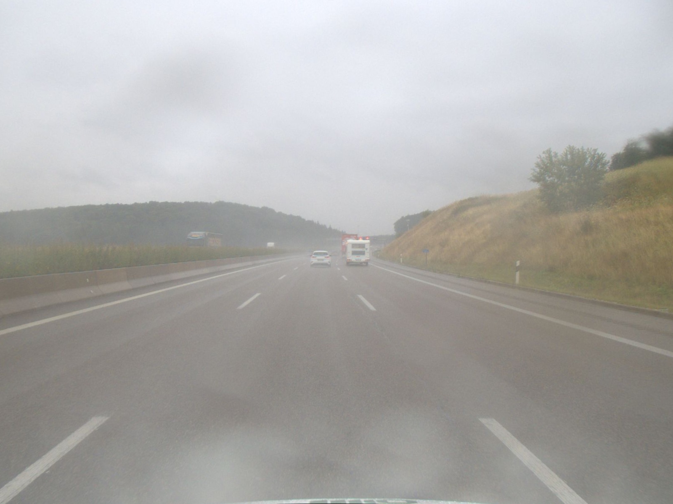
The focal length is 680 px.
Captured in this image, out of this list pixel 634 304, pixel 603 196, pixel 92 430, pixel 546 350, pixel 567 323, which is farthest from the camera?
pixel 603 196

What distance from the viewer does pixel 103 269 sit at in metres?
24.7

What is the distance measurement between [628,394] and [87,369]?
6388mm

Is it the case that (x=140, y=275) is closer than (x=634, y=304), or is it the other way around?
(x=634, y=304)

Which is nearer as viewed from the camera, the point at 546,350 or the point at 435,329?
the point at 546,350

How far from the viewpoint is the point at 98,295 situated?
20791 millimetres

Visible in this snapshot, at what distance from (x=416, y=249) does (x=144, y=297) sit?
1702 inches

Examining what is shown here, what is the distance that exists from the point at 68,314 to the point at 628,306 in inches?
585

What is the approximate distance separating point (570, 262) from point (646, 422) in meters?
28.7

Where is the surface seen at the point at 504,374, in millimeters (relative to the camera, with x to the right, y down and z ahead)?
(2107, 1460, 8563)

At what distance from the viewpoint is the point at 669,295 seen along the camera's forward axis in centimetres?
2202

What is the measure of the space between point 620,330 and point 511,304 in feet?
20.5

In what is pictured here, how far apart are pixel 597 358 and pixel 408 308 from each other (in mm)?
8552

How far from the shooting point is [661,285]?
23576mm

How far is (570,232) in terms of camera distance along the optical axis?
4023cm

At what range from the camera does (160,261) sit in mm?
32027

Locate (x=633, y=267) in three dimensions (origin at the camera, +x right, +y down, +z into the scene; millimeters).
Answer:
(11640, 578, 26757)

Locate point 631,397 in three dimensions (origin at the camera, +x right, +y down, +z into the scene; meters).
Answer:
(3.10, 1.46, 7.19)

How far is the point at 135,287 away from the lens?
25.1 metres

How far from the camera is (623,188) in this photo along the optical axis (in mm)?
52151

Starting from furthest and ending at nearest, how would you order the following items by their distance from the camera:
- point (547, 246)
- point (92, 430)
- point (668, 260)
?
point (547, 246) → point (668, 260) → point (92, 430)

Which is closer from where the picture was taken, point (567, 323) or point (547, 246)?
point (567, 323)

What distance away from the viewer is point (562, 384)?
25.8 feet
